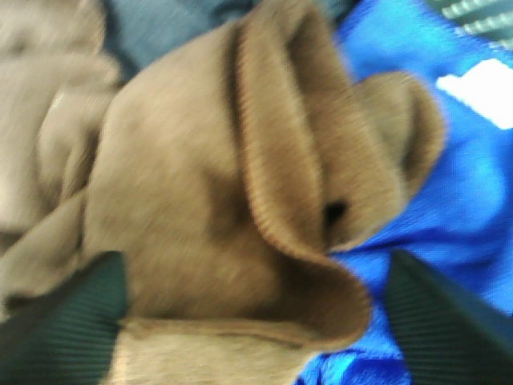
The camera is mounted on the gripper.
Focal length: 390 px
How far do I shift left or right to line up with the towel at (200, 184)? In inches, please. 0.7 inches to the left.
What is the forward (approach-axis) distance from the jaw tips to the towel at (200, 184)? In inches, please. 0.6 inches.
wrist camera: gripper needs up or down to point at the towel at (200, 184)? Up.
